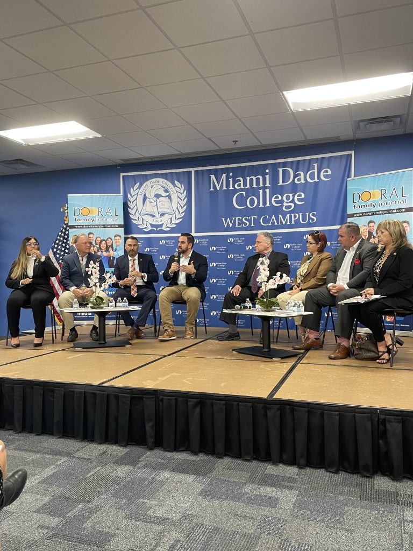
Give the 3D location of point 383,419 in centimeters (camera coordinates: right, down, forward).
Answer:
(89, 73, 218)

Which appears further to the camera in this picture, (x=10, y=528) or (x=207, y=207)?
(x=207, y=207)

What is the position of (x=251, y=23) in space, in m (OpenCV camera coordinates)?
(0.33, -1.87, 3.21)

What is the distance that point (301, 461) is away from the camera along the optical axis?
226 centimetres

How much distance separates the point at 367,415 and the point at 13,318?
3.92 m

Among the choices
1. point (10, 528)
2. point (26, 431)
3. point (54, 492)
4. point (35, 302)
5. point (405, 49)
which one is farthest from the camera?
point (35, 302)

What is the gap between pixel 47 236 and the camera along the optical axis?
24.6 feet

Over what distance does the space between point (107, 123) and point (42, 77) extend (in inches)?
49.3

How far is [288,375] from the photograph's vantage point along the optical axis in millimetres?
3039

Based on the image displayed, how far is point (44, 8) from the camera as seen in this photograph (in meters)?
2.99

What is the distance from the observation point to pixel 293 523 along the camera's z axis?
1.69m

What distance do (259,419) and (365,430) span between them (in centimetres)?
56

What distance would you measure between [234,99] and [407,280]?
258cm

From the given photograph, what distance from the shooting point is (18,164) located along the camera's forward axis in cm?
700

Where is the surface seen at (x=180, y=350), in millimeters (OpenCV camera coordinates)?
(-252, 726, 4184)

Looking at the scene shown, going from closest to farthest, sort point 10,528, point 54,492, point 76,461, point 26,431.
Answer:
point 10,528
point 54,492
point 76,461
point 26,431

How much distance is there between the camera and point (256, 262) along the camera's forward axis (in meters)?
5.00

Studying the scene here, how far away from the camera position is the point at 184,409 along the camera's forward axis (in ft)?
8.38

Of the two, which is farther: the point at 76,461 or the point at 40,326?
the point at 40,326

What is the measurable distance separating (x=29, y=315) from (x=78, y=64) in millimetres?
4968

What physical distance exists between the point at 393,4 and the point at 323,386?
262cm

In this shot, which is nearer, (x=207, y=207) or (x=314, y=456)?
(x=314, y=456)

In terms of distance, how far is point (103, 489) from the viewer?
2014mm
